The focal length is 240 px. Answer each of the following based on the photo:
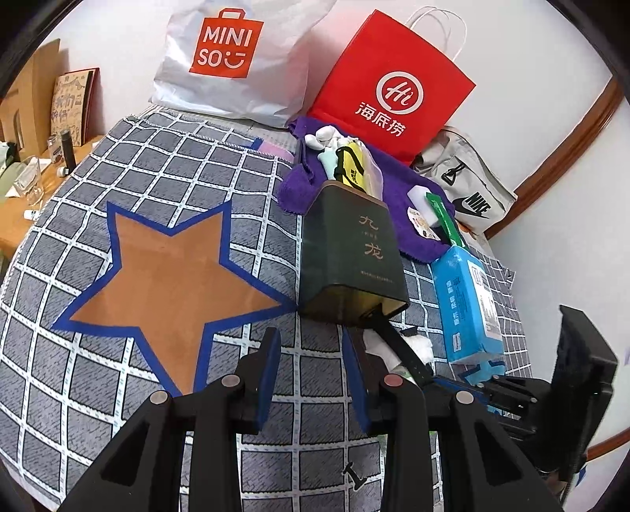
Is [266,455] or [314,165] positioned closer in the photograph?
[266,455]

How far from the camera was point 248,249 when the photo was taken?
208mm

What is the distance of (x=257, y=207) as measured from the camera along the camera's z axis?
9.30 inches

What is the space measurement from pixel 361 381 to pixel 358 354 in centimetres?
1.6

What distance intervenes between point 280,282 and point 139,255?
12.4cm

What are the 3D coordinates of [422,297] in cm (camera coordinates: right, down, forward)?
(14.7, 3.2, 29.7)

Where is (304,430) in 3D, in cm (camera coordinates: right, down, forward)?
(-0.5, 11.7, 15.5)

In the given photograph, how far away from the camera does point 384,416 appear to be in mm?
67

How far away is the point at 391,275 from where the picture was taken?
18.8 cm

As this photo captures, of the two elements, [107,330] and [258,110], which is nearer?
[107,330]

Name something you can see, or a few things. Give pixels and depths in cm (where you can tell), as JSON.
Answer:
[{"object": "red Hi bag", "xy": [394, 87], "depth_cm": 30.0}, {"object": "Nike bag", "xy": [469, 189], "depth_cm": 44.2}, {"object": "white MINISO bag", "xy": [232, 59]}, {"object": "dark green bag", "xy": [351, 252], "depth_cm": 18.0}, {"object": "blue tissue pack", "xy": [469, 303], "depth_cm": 25.5}, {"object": "checked cloth", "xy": [79, 374]}]

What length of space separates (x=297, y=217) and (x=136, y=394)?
0.756 ft

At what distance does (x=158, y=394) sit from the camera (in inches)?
2.56

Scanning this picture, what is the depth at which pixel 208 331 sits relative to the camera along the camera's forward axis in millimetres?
163

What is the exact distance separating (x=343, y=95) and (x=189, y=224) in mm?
333

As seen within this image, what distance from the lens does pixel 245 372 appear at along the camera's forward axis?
84mm

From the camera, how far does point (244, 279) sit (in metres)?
0.195

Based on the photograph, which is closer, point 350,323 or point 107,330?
point 107,330
